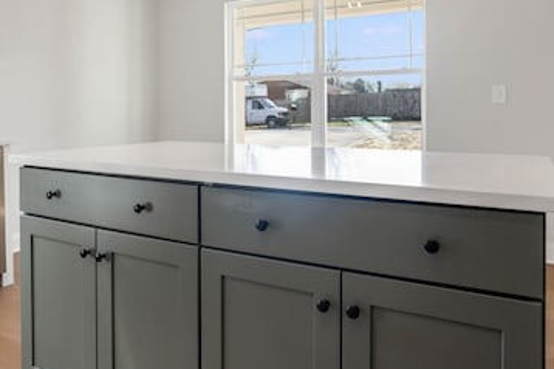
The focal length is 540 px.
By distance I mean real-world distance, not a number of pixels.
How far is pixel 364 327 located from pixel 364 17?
368 centimetres

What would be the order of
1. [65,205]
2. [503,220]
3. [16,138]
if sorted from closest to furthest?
[503,220] → [65,205] → [16,138]

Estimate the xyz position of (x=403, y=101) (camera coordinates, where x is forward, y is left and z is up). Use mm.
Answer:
(4483, -980, 667)

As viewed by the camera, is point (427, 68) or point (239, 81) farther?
point (239, 81)

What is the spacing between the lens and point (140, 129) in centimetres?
524

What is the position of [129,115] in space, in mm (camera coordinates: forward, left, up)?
(5072, 1433, 666)

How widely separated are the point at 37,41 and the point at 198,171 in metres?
3.19

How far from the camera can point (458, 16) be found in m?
4.16

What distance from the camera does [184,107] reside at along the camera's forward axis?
5.26m

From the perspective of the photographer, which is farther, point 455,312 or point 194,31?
point 194,31

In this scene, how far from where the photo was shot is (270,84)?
16.4 ft

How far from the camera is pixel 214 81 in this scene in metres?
5.09

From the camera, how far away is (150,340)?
159 centimetres

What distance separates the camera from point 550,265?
4.15 metres

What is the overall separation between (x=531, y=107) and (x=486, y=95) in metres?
0.29

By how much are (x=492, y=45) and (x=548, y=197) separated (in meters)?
3.29

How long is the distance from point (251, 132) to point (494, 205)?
13.4 feet

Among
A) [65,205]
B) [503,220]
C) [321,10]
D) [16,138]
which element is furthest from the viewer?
[321,10]

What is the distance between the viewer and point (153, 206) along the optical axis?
1.55 meters

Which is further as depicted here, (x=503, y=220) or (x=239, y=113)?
(x=239, y=113)

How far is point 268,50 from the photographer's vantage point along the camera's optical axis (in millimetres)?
4952

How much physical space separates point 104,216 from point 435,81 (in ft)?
10.7

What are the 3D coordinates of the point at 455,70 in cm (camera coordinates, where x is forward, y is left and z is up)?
(422, -130, 85)
